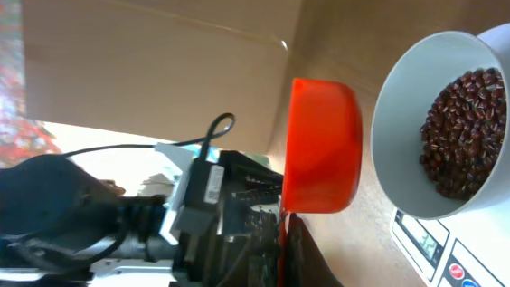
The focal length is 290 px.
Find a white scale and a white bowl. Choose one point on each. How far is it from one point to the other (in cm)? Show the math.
White scale: at (506, 244), depth ≈ 18.4 cm
White bowl: at (449, 52), depth ≈ 20.1 cm
Difference in the image plane ≈ 12.8 cm
Depth difference = 20.1 - 18.4 = 1.7 cm
Straight-line distance = sqrt(difference in the image plane^2 + depth difference^2) = sqrt(12.8^2 + 1.7^2) = 12.9 cm
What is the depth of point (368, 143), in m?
0.41
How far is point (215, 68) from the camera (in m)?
0.96
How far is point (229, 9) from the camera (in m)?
0.89
